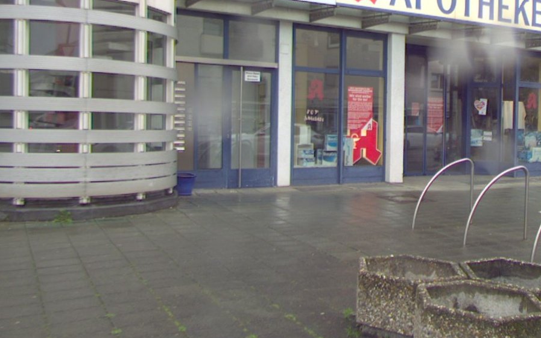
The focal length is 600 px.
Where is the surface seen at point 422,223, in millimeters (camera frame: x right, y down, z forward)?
(2024, 699, 7799)

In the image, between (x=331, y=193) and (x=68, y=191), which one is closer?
(x=68, y=191)

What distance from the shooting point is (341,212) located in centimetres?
862

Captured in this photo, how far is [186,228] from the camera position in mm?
7293

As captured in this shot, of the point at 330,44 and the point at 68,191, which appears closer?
the point at 68,191

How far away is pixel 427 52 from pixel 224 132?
596cm

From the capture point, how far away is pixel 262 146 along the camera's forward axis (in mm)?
12641

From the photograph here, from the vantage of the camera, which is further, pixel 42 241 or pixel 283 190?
pixel 283 190

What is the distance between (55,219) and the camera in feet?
25.3

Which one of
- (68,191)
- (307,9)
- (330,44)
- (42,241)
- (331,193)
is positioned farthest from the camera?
(330,44)

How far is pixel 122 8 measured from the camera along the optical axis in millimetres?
8879

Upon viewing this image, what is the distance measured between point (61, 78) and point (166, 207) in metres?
2.18

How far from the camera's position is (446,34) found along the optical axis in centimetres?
1251

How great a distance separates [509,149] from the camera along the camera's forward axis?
14.2 m

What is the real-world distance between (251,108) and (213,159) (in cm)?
128

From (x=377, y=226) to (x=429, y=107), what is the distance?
7.64 m

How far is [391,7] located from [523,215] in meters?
5.16

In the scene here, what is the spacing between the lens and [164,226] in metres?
7.50

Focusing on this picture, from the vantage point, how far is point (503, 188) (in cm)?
1174

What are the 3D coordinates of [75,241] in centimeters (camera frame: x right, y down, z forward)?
(-231, 82, 770)

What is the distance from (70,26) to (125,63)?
4.37ft

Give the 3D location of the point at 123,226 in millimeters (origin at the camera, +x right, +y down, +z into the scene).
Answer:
(-1685, 639, 7379)

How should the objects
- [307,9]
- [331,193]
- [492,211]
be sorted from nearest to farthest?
[492,211] < [331,193] < [307,9]
